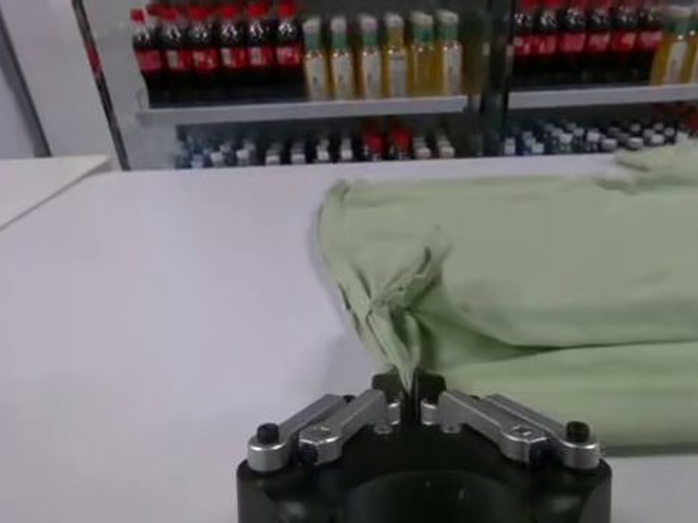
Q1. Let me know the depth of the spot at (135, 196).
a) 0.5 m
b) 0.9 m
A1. a) 0.5 m

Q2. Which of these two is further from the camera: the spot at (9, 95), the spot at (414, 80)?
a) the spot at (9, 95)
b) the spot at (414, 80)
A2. a) the spot at (9, 95)

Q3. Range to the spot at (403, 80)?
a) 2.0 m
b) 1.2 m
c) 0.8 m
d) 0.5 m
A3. b) 1.2 m

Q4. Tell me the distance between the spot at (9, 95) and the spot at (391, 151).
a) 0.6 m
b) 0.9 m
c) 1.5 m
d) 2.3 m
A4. c) 1.5 m

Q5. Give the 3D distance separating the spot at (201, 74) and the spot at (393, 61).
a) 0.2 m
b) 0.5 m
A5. b) 0.5 m

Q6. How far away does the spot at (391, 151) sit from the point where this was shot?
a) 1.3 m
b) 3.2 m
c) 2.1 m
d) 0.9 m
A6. a) 1.3 m

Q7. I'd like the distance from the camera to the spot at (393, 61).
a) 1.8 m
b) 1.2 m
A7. b) 1.2 m

